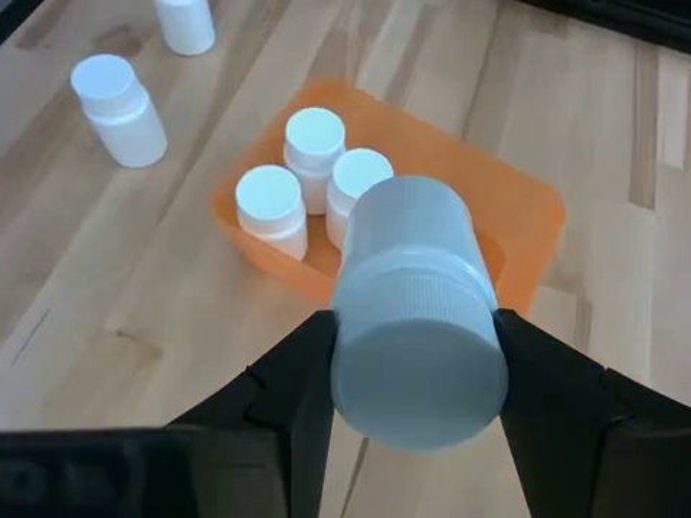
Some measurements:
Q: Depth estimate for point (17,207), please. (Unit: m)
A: ~0.328 m.
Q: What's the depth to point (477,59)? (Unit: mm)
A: ~416 mm.
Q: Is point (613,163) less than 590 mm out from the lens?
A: Yes.
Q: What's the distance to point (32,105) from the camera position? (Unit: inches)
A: ~14.3 in.
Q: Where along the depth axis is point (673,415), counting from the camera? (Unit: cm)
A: ~5.9 cm.
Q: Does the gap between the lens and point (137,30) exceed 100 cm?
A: No.
